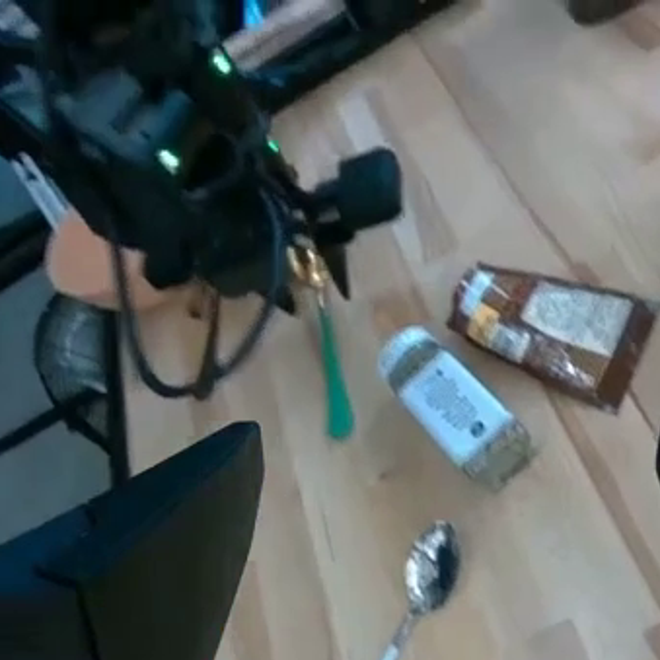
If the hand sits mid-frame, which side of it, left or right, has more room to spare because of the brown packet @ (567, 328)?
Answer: left
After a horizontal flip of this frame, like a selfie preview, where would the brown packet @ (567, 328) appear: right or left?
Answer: left
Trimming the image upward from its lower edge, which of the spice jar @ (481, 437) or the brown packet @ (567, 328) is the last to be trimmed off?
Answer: the brown packet
